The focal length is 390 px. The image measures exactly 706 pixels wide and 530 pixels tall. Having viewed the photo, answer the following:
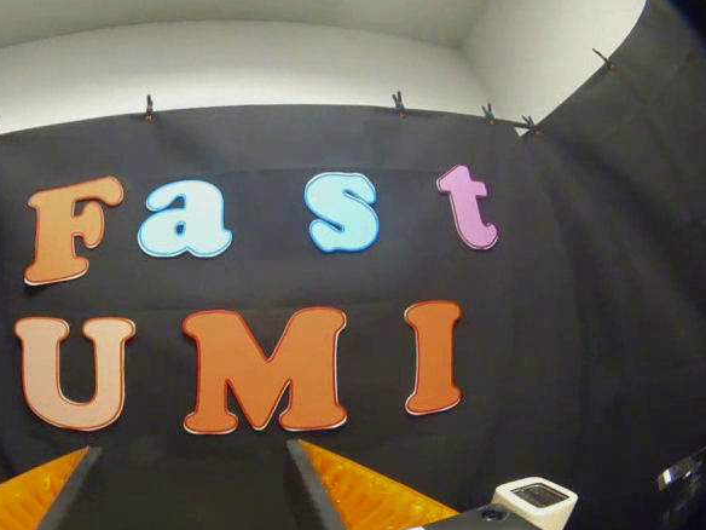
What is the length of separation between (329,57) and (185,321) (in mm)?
2069

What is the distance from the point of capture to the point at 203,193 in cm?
83.0

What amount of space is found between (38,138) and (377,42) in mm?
2208

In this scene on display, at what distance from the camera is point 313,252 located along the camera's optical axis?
0.85 m

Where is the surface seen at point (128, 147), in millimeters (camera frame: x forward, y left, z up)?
(839, 555, 364)

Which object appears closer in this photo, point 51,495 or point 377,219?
point 51,495

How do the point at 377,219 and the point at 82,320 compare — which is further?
the point at 377,219

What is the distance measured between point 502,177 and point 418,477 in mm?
872

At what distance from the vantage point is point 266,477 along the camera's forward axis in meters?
0.70

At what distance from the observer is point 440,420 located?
83.5cm

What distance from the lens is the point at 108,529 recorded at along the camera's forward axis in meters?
0.57

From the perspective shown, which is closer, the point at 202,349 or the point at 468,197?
the point at 202,349

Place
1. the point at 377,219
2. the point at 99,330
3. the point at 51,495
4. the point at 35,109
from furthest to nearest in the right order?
the point at 35,109 → the point at 377,219 → the point at 99,330 → the point at 51,495

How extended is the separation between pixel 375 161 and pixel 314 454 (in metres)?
0.93

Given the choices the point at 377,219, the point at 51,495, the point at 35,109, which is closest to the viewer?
the point at 51,495

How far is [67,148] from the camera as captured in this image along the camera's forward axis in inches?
31.28

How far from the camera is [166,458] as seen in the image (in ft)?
2.14

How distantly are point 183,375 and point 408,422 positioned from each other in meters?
0.52

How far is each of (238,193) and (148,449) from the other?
2.269 feet

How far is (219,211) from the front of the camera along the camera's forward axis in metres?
0.83

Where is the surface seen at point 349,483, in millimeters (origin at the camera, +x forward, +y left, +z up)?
(113, -7, -81)

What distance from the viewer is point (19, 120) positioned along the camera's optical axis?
53.82 inches

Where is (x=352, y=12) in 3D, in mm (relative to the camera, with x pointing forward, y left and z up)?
(2113, -222, 1861)
